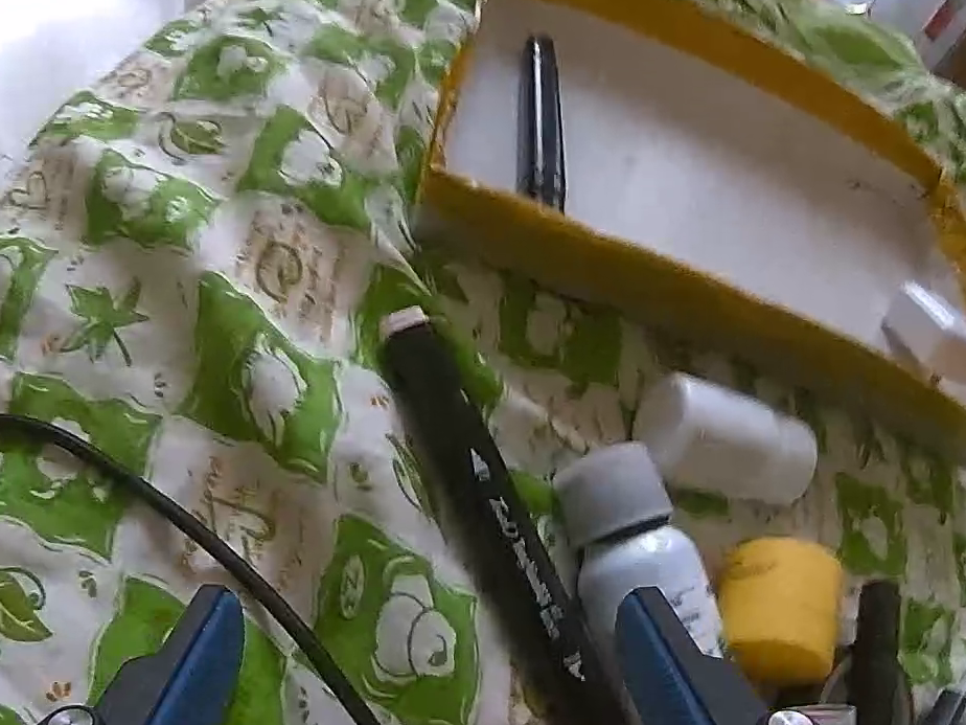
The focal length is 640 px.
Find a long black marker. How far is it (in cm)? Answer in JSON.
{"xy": [492, 539], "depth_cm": 15.4}
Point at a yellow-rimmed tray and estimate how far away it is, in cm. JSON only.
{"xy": [710, 287], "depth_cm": 18.2}
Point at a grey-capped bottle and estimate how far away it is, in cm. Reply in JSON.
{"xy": [634, 539], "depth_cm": 15.6}
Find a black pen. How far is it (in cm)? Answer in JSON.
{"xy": [541, 119], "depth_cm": 22.9}
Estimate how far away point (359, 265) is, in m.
0.176
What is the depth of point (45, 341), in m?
0.146
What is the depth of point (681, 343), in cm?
21.4
